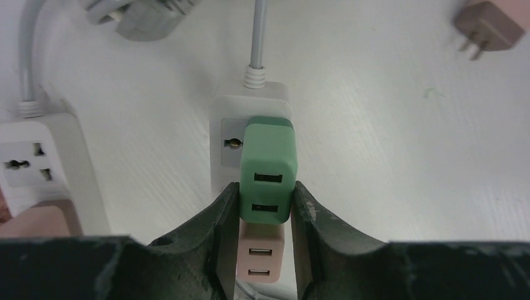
need width of the green plug @ x=269, y=162
Tell me briefly.
Somewhere near 0.026 m.

The green plug @ x=269, y=162 and the power strip @ x=47, y=171: which of them is farther from the lens? Tell me briefly.
Looks like the power strip.

